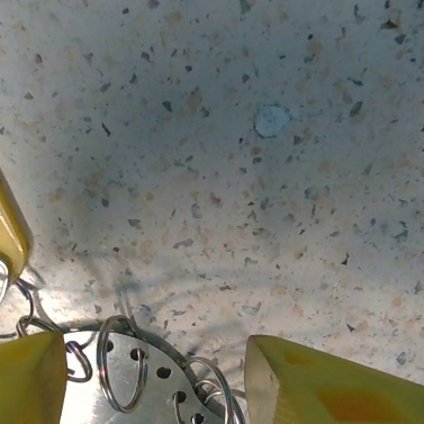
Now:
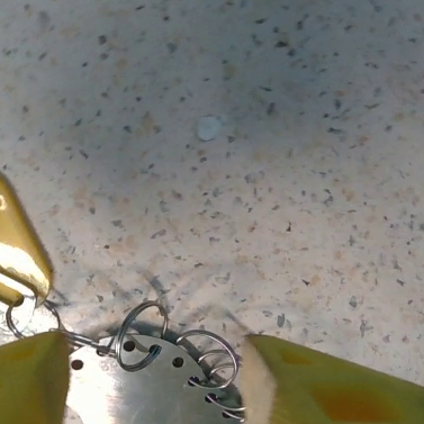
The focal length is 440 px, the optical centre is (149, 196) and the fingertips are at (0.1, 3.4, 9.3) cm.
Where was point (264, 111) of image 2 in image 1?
[347, 111]
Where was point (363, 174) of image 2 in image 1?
out of view
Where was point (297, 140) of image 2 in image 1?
[380, 154]
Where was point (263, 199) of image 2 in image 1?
[321, 221]
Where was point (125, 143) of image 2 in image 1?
[161, 123]
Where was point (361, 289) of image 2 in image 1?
[415, 346]
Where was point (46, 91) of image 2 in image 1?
[70, 39]
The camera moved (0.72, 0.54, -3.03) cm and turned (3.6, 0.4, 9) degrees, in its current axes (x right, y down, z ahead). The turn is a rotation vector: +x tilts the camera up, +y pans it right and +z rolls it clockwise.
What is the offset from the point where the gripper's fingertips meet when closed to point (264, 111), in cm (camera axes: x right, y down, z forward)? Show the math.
Match in image 1: (347, 111)
Lens distortion: small
With the camera's turn undone = (347, 111) rotated by (-3.6, -0.4, -9) degrees = (328, 110)
Disparity in x = 328 - 264 = 64 px
Pixels from centre = 328 - 149 = 179 px
Depth = (focal length * move right - pixels from centre * move ahead) / disparity = (440 * 0.72 - 179 * (-3.03)) / 64 = (316.8 - (-542.37)) / 64 = 859.17 / 64 = 13.4 cm
Right of the camera = (x - centre x) * depth / focal length = (264 - 149) * 13.4 / 440 = 3.5 cm
Down from the camera = (y - centre y) * depth / focal length = (111 - 196) * 13.4 / 440 = -2.6 cm
Offset = (right, down, depth) - fingertips = (3.5, -2.6, 13.4) - (0.1, 3.4, 9.3) = (3.4, -6.0, 4.1) cm
Would closing now pinch that exact spot? no
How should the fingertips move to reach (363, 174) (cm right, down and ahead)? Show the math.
Match in image 1: out of view, so can't triangulate
Depth ≈ 14.1 cm
Right of the camera = (x - centre x) * depth / focal length = (363 - 149) * 14.1 / 440 = 6.9 cm
Down from the camera = (y - centre y) * depth / focal length = (174 - 196) * 14.1 / 440 = -0.7 cm
Offset = (right, down, depth) - fingertips = (6.9, -0.7, 14.1) - (0.1, 3.4, 9.3) = (6.8, -4.1, 4.8) cm
Would closing now pinch that exact spot? no
